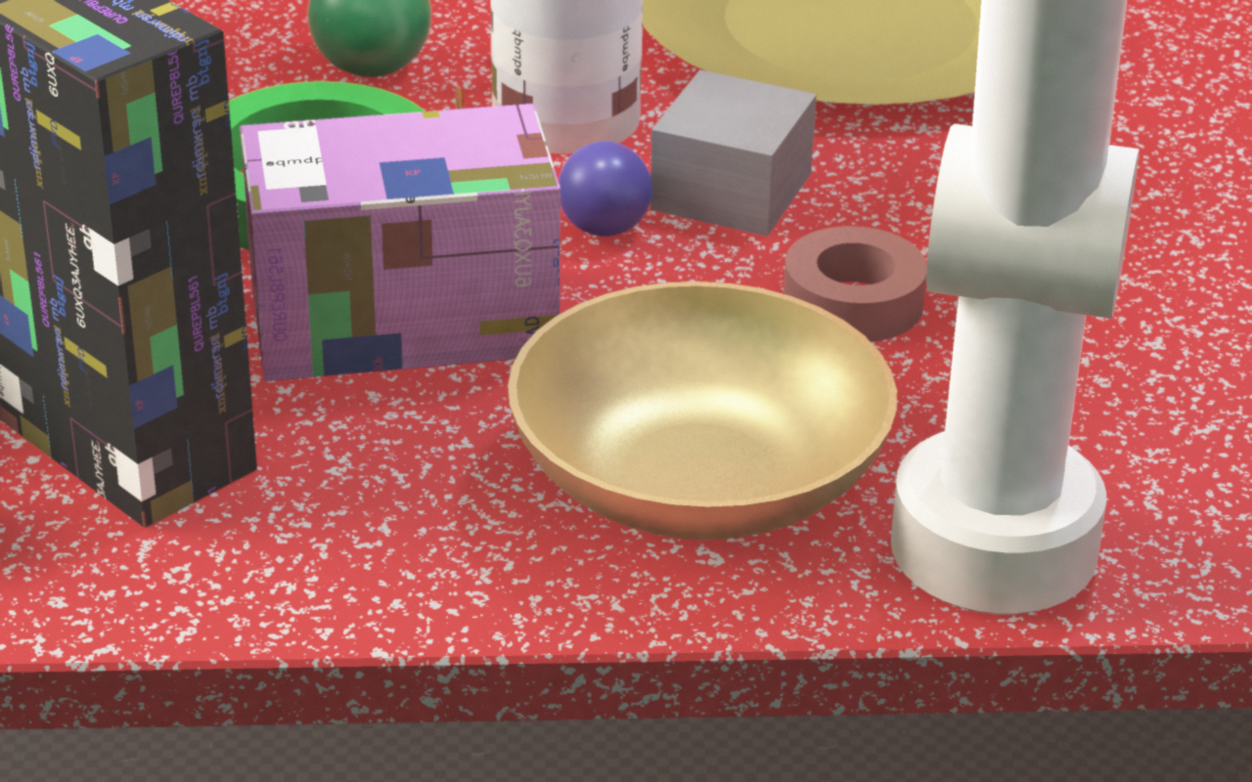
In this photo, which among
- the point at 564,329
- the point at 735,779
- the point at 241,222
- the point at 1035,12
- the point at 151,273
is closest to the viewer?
the point at 1035,12

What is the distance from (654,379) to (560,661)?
6.08 inches

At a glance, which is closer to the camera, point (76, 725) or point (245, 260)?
point (76, 725)

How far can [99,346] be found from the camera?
96.4 centimetres

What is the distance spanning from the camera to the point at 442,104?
1254 mm

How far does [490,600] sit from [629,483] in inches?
3.16

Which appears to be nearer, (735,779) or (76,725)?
(76,725)

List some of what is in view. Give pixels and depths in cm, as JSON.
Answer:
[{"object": "block", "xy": [732, 152], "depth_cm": 115.0}, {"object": "ball", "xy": [604, 189], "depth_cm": 113.7}]

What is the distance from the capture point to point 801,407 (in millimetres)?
1046

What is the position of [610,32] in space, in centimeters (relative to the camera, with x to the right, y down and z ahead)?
(-0.7, -15.5, 119.2)

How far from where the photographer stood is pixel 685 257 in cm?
115.1

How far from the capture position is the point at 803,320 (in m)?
1.051

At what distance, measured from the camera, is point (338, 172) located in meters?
1.051

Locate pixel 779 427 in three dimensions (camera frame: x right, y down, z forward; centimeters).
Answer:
(5.8, 1.4, 104.5)

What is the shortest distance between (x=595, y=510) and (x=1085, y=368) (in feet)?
0.753

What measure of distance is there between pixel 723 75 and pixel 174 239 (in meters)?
0.332

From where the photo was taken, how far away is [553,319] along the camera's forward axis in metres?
1.039

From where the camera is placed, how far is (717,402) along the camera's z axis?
1057mm
